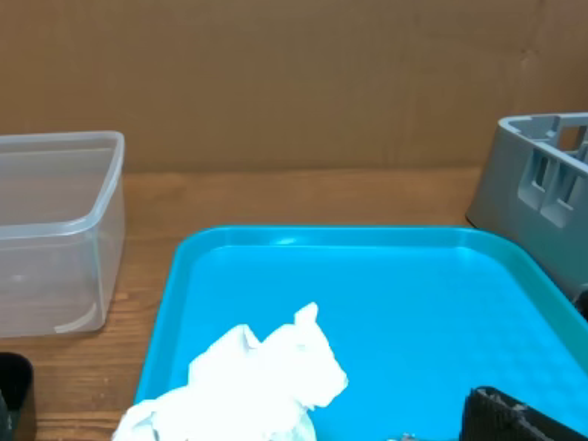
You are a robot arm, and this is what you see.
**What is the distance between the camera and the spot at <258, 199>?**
The depth is 0.553 m.

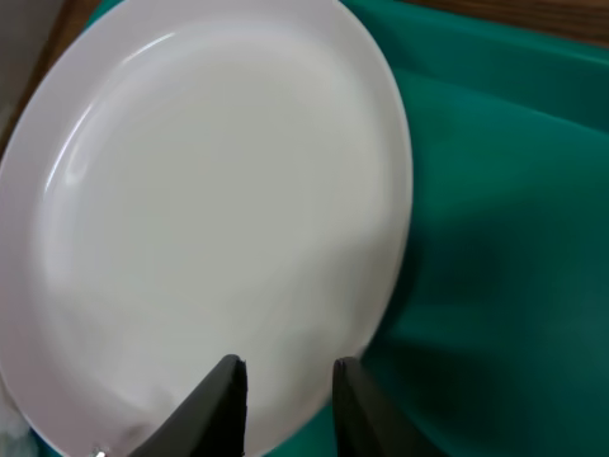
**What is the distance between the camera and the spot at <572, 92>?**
The depth is 0.116 m.

